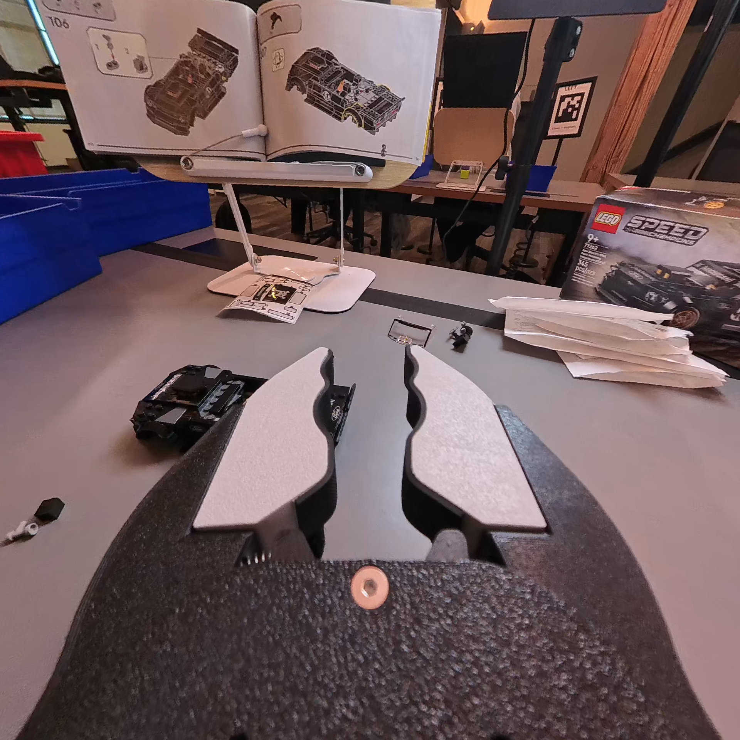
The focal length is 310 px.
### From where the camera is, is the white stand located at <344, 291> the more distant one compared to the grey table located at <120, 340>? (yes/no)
Yes.

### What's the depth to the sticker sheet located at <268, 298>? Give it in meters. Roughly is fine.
0.41 m.

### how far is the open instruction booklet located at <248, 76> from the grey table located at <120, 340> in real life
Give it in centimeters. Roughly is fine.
31 cm.

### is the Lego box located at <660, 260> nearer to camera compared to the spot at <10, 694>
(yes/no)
No.

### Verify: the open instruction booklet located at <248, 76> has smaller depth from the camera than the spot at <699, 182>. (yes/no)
Yes.

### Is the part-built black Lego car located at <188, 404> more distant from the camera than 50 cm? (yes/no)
No.

